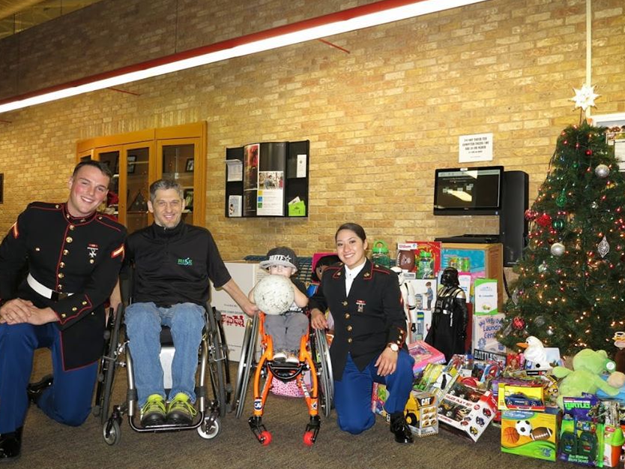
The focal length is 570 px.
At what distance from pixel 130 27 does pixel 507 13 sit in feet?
18.4

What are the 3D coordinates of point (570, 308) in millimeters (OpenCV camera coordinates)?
(1817, 522, 3984)

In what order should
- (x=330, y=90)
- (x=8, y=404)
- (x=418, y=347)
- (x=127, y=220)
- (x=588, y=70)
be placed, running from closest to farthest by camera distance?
1. (x=8, y=404)
2. (x=418, y=347)
3. (x=588, y=70)
4. (x=330, y=90)
5. (x=127, y=220)

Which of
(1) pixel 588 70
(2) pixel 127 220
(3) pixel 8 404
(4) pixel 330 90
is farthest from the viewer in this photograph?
(2) pixel 127 220

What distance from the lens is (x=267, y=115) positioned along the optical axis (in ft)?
22.9

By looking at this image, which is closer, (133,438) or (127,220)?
(133,438)

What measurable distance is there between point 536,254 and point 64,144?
7.97 m

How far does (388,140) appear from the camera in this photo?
5975mm

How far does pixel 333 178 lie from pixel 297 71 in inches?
54.7

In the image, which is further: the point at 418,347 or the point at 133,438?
the point at 418,347

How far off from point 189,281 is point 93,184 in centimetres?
73

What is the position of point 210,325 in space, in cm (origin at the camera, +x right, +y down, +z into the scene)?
(-56, 50, 311)

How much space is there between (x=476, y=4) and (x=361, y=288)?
3598 mm

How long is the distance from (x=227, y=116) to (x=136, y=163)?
188 centimetres

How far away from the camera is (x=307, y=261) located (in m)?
6.32

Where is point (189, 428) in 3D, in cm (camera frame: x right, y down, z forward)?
(-58, 90, 265)

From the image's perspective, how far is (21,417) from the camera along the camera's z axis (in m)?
2.77

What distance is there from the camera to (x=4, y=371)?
273 centimetres

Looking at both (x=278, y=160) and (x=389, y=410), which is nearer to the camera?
(x=389, y=410)

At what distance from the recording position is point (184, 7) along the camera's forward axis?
784 centimetres

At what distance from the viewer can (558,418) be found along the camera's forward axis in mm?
2879

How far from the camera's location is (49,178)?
31.8 ft

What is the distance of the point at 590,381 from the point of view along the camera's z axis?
297cm
